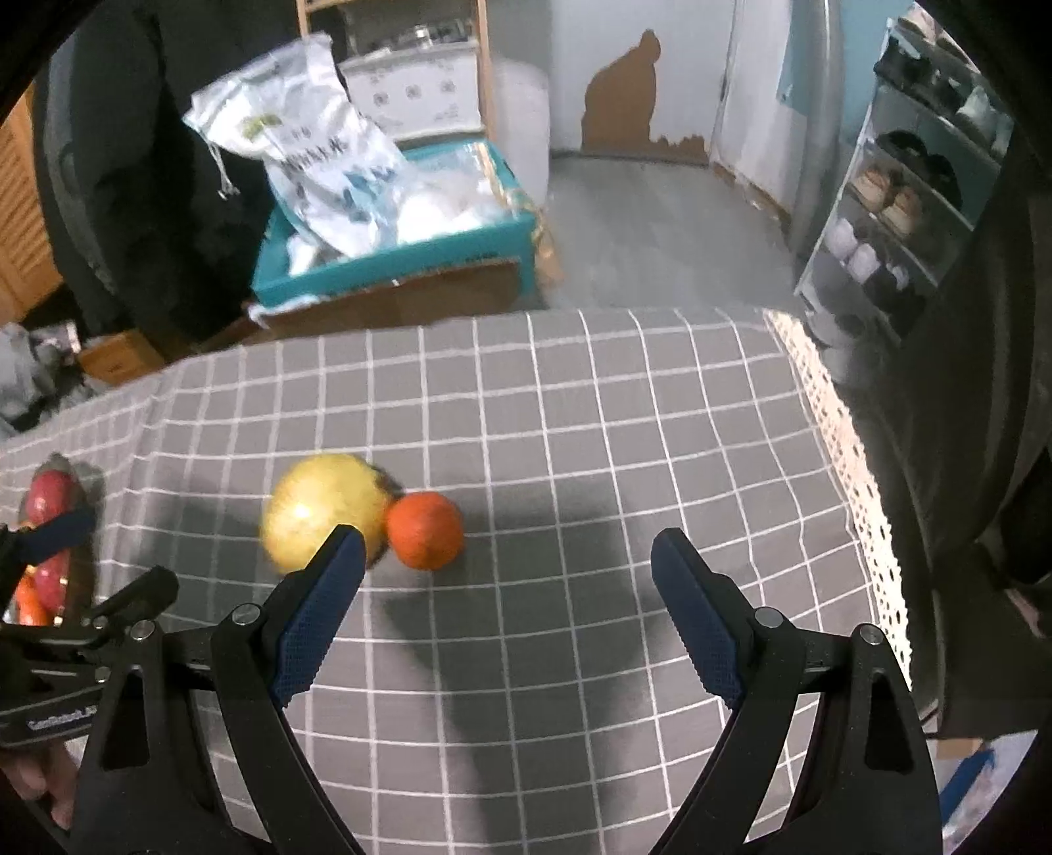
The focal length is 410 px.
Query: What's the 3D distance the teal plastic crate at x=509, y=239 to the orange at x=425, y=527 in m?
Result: about 0.359 m
